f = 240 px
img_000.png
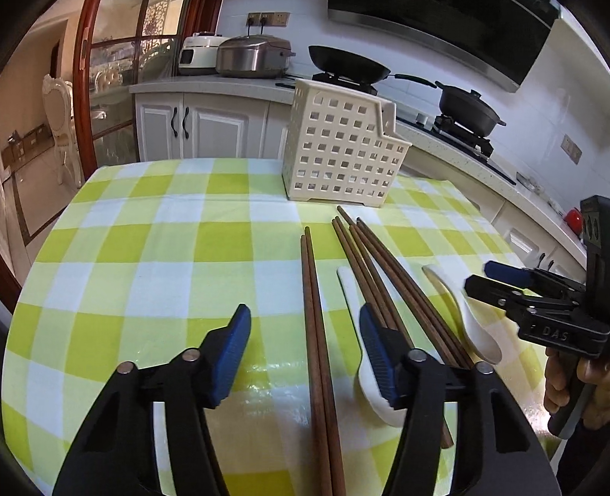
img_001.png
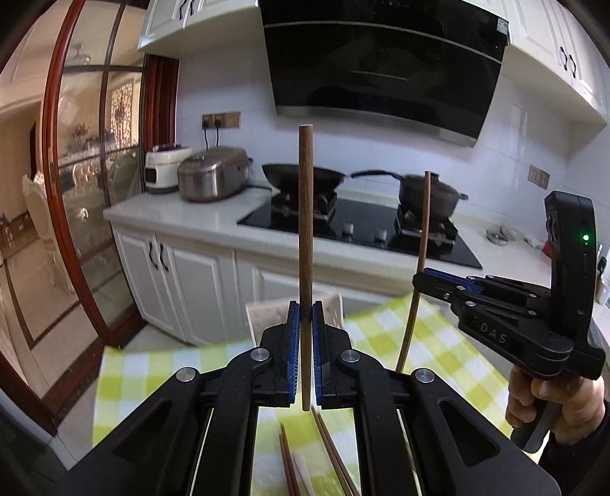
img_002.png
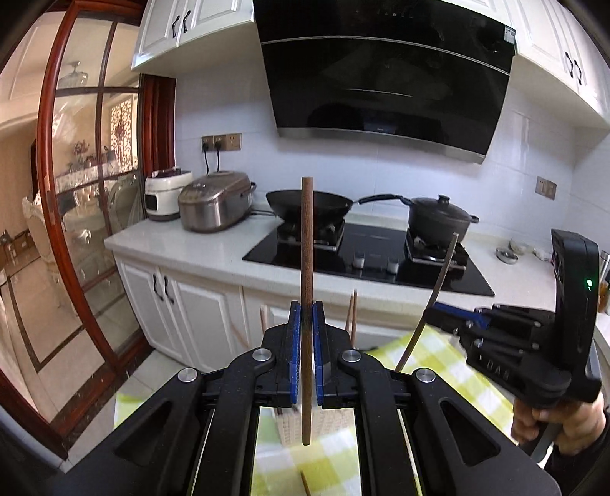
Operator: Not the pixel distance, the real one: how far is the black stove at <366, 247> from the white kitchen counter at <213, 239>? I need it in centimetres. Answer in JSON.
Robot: {"estimate_cm": 55.9}
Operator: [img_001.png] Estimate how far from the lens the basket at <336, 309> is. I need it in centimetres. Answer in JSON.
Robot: {"estimate_cm": 36.2}
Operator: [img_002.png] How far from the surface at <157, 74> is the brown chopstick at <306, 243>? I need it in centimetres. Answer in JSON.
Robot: {"estimate_cm": 147.4}
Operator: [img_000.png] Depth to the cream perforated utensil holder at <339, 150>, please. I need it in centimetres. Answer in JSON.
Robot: {"estimate_cm": 25.5}
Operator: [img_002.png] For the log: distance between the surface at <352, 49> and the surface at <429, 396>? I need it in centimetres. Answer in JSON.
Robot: {"estimate_cm": 88.1}
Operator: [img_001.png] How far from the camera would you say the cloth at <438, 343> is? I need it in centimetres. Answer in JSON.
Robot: {"estimate_cm": 44.4}
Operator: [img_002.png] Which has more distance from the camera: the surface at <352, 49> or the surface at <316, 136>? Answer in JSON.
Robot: {"estimate": "surface at <316, 136>"}
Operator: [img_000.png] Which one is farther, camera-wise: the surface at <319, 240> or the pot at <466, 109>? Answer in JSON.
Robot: {"estimate": "pot at <466, 109>"}
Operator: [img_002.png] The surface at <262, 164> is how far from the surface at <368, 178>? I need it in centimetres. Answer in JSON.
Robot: {"estimate_cm": 51.7}
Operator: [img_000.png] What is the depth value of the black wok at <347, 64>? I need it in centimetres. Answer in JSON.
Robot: {"estimate_cm": 58.0}
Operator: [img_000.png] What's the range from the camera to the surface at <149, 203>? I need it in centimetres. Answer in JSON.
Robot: {"estimate_cm": 24.1}
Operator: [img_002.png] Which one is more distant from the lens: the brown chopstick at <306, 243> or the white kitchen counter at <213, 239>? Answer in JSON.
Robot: {"estimate": "white kitchen counter"}
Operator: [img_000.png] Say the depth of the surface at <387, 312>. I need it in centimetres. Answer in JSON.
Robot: {"estimate_cm": 19.1}
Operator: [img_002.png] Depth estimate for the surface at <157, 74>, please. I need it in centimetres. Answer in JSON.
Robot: {"estimate_cm": 85.6}
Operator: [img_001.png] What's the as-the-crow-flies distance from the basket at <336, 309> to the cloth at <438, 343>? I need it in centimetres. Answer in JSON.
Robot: {"estimate_cm": 29.5}
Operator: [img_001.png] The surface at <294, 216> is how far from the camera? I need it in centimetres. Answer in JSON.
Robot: {"estimate_cm": 80.9}
